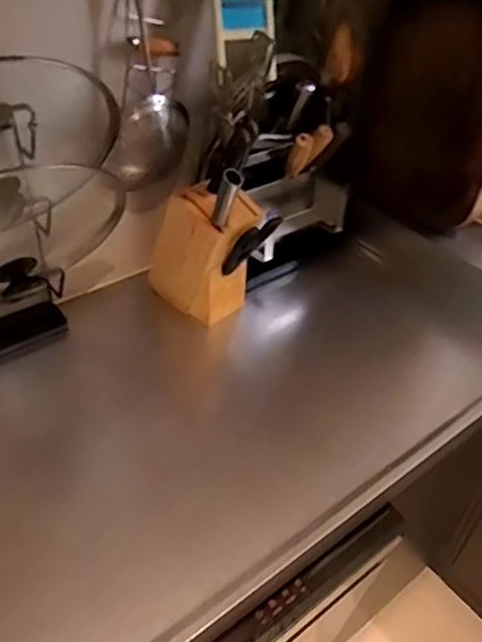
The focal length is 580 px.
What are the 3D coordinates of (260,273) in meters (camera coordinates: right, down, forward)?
(0.037, -0.089, 1.100)

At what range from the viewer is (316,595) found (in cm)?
71.0

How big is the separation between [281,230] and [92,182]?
1.174 feet

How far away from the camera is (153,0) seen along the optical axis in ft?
2.781

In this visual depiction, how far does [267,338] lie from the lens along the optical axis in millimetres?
1059

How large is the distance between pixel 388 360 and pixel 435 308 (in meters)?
0.150

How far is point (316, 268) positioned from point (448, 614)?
3.198ft

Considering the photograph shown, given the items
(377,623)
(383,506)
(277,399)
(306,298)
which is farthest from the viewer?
(377,623)

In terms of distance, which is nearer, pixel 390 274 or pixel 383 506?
pixel 383 506

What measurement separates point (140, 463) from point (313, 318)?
1.450ft

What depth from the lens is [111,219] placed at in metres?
0.898

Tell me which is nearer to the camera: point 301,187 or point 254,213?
point 254,213

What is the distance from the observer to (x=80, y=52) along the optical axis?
999 millimetres

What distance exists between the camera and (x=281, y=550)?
2.237 feet

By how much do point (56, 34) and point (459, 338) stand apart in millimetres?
905

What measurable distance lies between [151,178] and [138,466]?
463mm

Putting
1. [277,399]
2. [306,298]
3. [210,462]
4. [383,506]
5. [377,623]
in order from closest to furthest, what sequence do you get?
1. [383,506]
2. [210,462]
3. [277,399]
4. [306,298]
5. [377,623]

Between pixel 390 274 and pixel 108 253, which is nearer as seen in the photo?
pixel 108 253

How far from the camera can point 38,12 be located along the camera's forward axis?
2.964 ft

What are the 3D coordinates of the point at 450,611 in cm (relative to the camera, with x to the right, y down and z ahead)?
(53.4, 74.1, 143.5)

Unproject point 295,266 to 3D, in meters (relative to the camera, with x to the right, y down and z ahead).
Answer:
(0.107, -0.106, 1.136)

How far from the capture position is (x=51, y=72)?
775 mm

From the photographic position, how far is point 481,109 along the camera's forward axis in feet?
3.335
